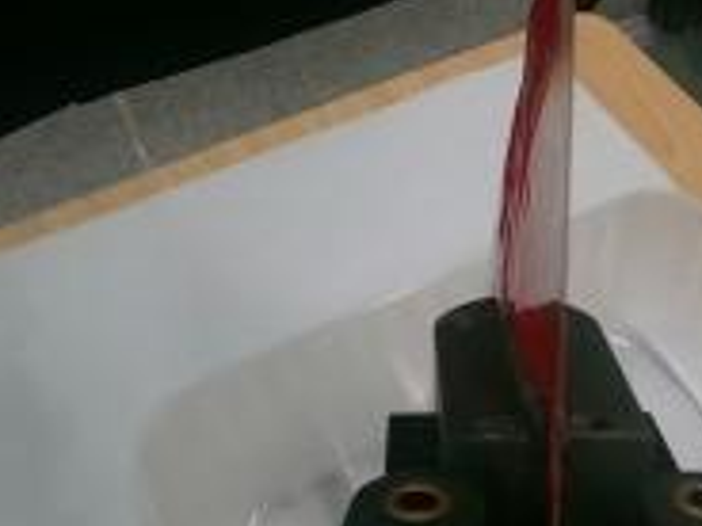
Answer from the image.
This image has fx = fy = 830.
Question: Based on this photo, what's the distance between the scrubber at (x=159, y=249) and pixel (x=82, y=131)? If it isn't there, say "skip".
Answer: skip

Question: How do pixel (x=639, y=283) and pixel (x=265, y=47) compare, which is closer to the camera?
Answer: Pixel (x=639, y=283).

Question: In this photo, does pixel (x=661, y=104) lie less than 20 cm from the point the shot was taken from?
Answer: No.

